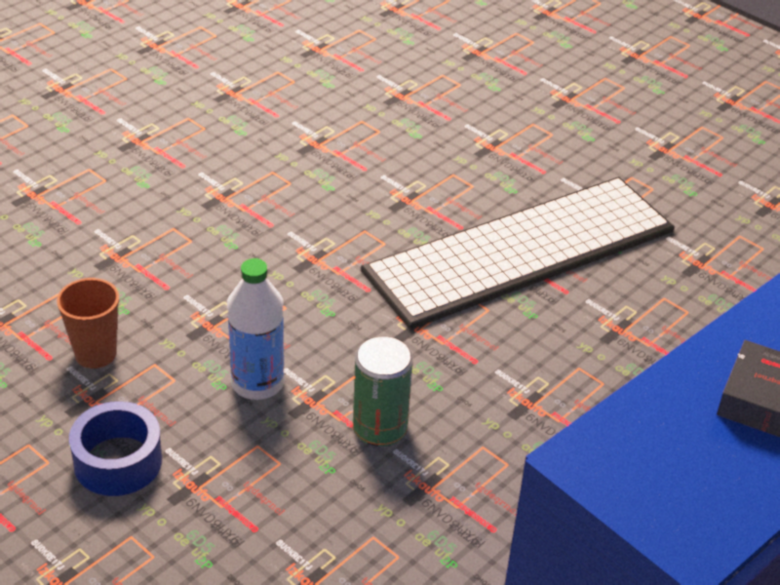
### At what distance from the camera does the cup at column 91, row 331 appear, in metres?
Roughly 1.62 meters

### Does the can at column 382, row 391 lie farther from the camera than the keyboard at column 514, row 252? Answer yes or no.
No

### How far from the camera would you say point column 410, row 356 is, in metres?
Roughly 1.55 meters

